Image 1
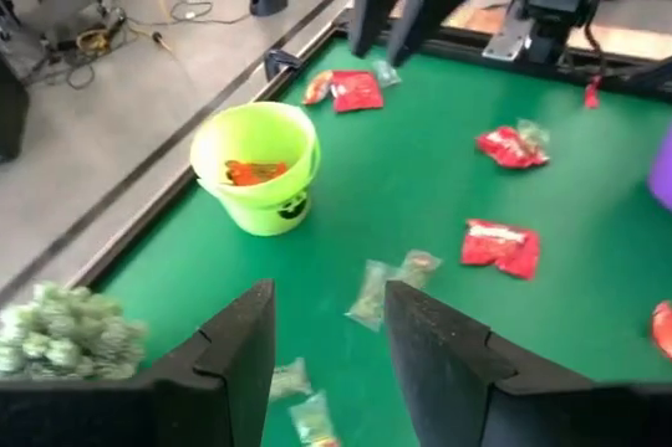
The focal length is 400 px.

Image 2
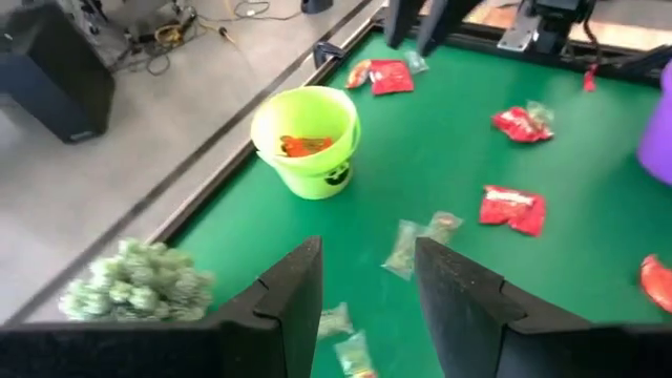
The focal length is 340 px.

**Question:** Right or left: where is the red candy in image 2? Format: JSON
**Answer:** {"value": "right"}

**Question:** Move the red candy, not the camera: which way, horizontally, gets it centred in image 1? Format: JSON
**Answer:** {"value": "left"}

